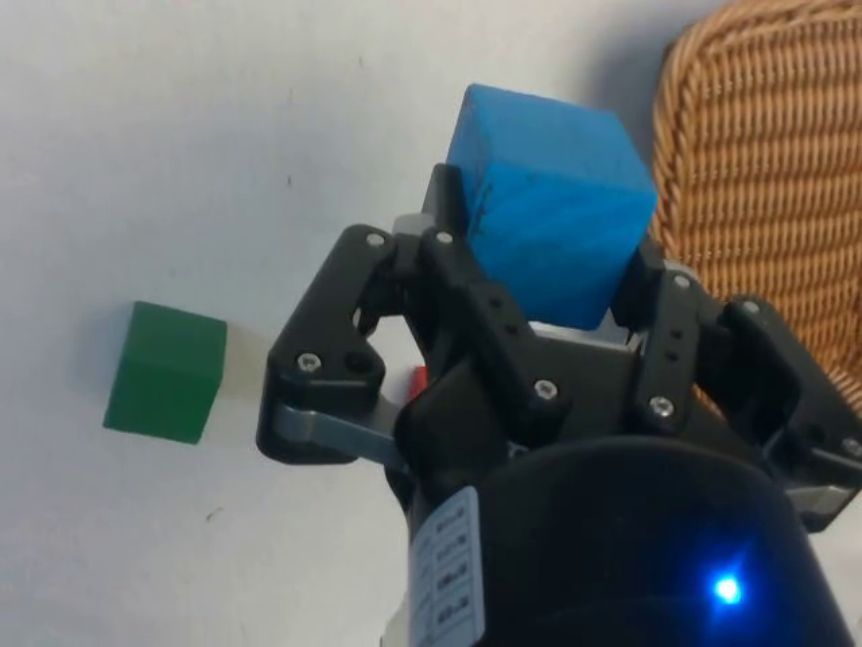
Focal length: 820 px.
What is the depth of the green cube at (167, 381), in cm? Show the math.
Physical size ≈ 6.8 cm
Edge pixels: (153, 436), (185, 312)
Size in pixels = √((185 - 153)² + (436 - 312)²) = 128 px
Depth = focal length · physical size / size in pixels = 820 · 6.8 / 128 = 43.6 cm
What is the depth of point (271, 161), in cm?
40.4
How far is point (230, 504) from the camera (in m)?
0.54
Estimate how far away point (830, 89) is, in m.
0.41
